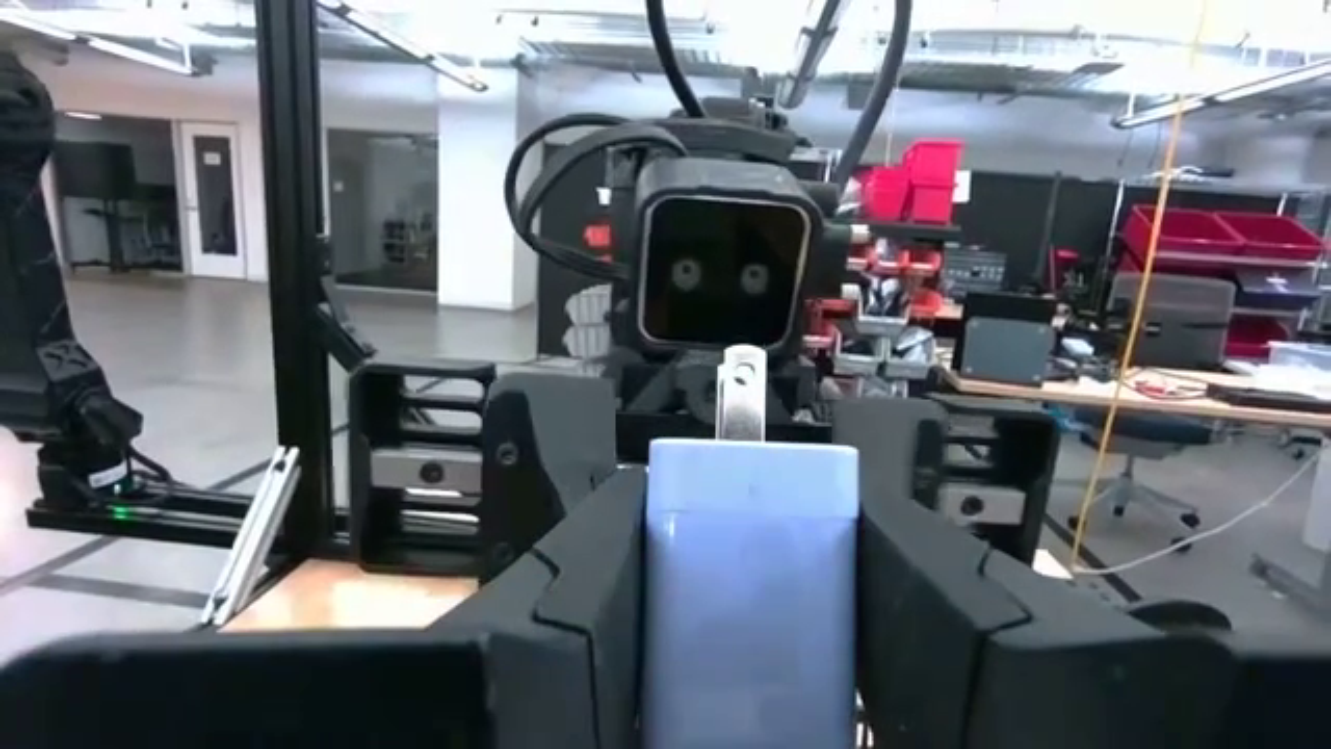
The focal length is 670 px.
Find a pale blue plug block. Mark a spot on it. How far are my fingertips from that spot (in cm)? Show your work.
Where the fingertips would meet: pixel (734, 492), depth ≈ 10.9 cm
Pale blue plug block: pixel (751, 546), depth ≈ 8.7 cm
Forward = object depth - fingertip depth = 8.7 - 10.9 = -2.2 cm
Right of the fingertips ≈ 0.0 cm
Down from the fingertips ≈ 0.3 cm
Distance = sqrt(forward^2 + right^2 + down^2) = sqrt((-2.2)^2 + 0.0^2 + 0.3^2) = 2.2 cm
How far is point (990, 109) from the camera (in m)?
4.498
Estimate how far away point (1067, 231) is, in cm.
420.3
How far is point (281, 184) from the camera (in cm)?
53.6
